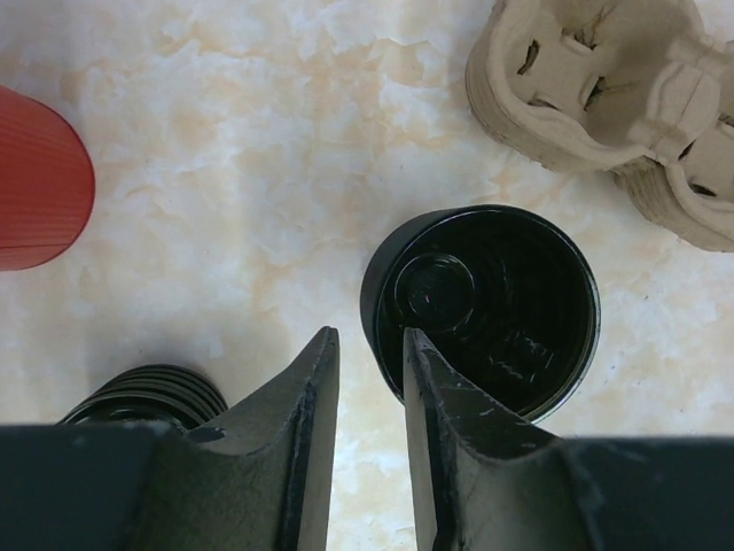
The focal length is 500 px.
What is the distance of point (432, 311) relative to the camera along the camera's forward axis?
29.2cm

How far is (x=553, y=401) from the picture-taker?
0.192m

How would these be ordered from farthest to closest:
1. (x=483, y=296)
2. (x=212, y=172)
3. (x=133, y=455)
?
(x=212, y=172) > (x=483, y=296) > (x=133, y=455)

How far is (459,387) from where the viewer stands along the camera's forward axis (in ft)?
0.318

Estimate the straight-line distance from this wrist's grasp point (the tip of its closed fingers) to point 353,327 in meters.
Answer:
0.181

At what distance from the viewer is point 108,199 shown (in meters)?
0.305

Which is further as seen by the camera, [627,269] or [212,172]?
[627,269]

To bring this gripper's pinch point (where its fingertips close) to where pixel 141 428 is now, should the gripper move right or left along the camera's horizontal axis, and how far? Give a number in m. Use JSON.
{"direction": "left", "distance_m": 0.017}

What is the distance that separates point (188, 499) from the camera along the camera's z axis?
0.040m

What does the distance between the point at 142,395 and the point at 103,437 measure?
24.1 centimetres

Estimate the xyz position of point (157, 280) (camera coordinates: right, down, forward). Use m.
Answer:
(-0.132, 0.003, 0.313)

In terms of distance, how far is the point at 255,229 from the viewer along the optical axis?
12.45 inches

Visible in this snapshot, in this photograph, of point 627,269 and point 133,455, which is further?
point 627,269

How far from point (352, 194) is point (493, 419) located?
25.3 centimetres

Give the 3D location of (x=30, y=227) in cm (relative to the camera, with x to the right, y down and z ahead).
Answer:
(-16.9, -2.4, 24.7)

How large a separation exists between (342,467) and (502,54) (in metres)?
0.272

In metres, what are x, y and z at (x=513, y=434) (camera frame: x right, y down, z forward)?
(0.022, 0.024, 0.074)

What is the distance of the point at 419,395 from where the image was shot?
10.8cm

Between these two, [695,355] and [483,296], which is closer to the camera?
[483,296]

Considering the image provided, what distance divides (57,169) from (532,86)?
269 mm

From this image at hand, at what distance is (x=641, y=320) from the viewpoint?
352 mm

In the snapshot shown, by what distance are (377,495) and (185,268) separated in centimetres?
20.1

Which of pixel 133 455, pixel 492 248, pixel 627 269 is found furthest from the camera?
pixel 627 269

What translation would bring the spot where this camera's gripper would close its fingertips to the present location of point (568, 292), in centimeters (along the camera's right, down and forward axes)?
(8.2, -1.2, 5.3)

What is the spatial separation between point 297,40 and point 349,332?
0.616ft

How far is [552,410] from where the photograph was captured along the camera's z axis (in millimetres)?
192

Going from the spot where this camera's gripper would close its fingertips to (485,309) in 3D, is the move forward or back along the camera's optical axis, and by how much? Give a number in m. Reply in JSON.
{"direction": "forward", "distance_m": 0.126}
